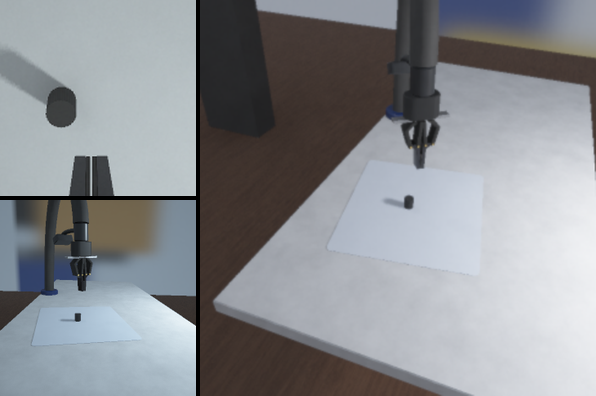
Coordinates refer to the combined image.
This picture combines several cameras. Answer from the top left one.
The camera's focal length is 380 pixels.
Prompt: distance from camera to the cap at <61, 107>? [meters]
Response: Around 0.250 meters

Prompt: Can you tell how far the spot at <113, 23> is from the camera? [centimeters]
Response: Around 25.3 centimeters

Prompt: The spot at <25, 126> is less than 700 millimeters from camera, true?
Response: Yes

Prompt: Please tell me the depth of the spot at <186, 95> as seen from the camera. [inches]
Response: Around 11.0 inches

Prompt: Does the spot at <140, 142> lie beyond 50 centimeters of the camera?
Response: No

